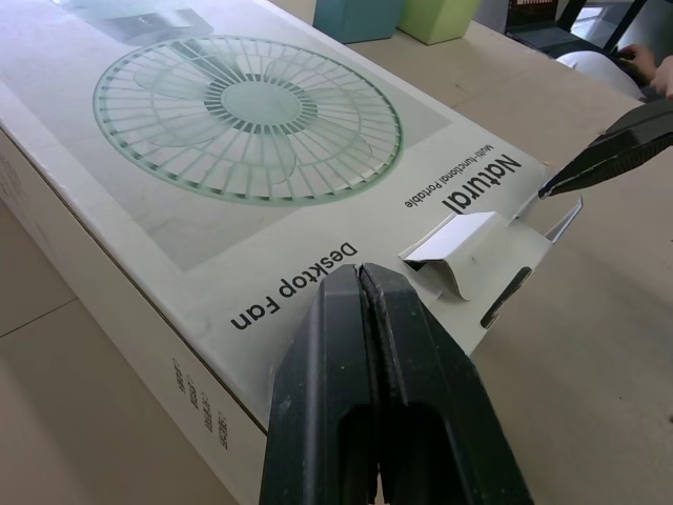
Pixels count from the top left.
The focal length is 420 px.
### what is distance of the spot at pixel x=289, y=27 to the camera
8.2 inches.

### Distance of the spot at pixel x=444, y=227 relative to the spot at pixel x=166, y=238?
3.5 inches.

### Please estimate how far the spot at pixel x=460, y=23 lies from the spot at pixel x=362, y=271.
19.5 inches.

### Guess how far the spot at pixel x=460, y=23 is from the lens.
19.2 inches.

